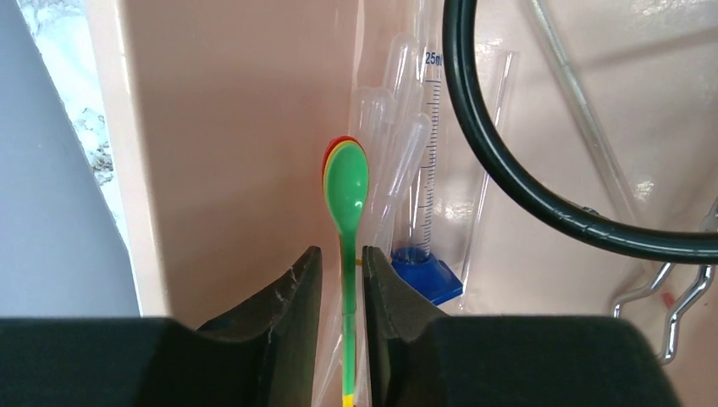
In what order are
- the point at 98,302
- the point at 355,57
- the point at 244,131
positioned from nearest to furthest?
the point at 244,131 → the point at 355,57 → the point at 98,302

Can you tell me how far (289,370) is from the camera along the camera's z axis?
0.281 ft

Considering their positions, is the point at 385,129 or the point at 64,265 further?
the point at 64,265

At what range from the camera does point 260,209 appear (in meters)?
0.121

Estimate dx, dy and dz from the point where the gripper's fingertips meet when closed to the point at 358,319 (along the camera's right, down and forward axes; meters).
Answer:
(0.006, 0.030, 0.012)

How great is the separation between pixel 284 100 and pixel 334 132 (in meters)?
0.036

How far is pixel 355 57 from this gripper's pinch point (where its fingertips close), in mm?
83

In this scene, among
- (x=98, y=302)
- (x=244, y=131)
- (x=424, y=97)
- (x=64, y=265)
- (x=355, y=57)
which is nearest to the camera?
(x=244, y=131)

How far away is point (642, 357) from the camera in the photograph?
0.105ft

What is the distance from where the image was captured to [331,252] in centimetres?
17.2

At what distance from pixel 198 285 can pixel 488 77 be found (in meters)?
0.157

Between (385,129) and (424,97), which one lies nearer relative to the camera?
(385,129)

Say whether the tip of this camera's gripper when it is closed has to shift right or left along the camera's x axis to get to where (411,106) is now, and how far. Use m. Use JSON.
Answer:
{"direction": "right", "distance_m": 0.030}

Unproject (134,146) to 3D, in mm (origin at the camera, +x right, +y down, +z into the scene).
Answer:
(-50, -13, 79)

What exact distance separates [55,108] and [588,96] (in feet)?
1.417

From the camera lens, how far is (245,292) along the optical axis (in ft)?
0.405

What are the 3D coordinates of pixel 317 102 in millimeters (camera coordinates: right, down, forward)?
(-17, -39, 137)

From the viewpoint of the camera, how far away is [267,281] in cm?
13.3

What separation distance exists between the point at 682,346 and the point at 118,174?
0.244m

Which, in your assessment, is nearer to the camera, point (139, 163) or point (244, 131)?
point (139, 163)

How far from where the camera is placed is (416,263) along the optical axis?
0.191 metres

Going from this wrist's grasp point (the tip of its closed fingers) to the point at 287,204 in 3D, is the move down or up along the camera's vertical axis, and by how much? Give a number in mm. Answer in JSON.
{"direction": "up", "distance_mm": 20}

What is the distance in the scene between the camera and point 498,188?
19.4 cm

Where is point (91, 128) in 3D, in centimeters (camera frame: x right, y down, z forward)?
(-22.6, -6.6, 30.2)

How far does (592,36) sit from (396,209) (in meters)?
0.113

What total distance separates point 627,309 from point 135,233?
219 mm

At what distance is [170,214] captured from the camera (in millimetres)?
90
